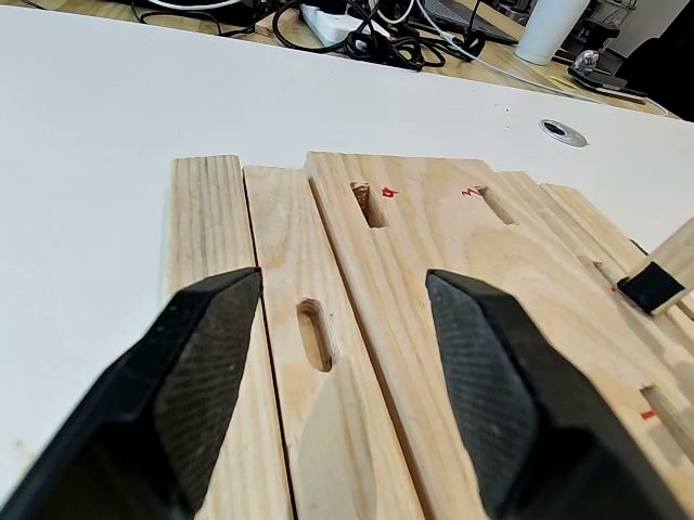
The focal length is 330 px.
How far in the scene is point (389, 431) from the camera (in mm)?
105

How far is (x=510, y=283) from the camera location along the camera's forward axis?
0.528ft

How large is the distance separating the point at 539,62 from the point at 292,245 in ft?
2.46

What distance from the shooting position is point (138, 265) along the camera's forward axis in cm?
14.9

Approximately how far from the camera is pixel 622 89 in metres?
0.61

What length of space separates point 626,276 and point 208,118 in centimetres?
28.3

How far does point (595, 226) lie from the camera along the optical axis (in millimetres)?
223

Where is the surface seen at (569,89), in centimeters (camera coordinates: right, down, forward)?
(39.1, -31.2, 57.1)

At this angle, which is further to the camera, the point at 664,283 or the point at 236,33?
the point at 236,33

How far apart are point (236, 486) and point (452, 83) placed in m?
0.47

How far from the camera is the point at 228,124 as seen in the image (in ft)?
0.79

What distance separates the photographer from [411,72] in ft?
1.35

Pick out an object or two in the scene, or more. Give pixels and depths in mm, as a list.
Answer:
- slotted plank [287, 232]: 154 mm

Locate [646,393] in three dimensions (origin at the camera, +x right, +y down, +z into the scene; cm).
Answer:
(12.8, 5.3, 13.9)

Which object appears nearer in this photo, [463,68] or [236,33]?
[236,33]

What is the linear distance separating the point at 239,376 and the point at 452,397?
53 mm

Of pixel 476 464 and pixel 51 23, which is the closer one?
pixel 476 464

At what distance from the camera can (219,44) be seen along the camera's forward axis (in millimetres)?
330
